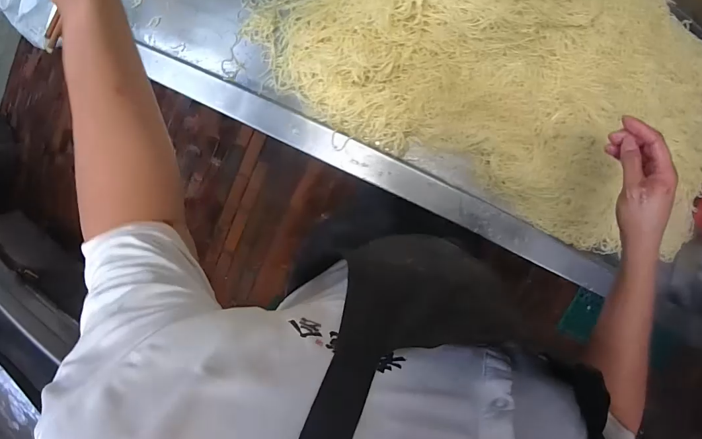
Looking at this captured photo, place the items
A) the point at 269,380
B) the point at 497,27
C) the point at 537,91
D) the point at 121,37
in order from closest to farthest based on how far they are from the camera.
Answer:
the point at 269,380
the point at 121,37
the point at 497,27
the point at 537,91

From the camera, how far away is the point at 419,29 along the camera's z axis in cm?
55.8

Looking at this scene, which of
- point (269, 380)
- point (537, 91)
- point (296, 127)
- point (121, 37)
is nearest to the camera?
point (269, 380)

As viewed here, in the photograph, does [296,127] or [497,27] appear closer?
[497,27]

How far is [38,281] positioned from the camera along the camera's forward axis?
1.046m

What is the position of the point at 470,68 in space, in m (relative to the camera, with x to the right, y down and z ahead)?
(0.187, -0.229, 0.582)

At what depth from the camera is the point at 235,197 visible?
1.557 meters

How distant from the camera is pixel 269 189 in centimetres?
154.7

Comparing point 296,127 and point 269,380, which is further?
point 296,127

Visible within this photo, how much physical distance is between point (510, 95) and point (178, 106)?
1351mm

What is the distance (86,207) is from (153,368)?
0.643ft

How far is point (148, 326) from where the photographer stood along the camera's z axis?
0.206 m

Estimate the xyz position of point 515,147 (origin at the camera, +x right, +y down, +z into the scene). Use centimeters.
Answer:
(26.1, -10.9, 60.2)

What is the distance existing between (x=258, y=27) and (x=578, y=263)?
0.727 metres

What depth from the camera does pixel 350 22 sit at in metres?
0.582

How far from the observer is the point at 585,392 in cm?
27.3

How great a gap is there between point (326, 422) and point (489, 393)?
0.378 feet

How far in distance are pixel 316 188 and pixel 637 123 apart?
4.157 feet

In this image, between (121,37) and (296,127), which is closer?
(121,37)

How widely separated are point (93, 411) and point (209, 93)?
62.6 centimetres

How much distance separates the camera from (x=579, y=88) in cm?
54.3

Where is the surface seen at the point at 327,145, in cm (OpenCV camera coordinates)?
(-3.8, -12.0, 65.7)

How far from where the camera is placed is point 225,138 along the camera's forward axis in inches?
60.67
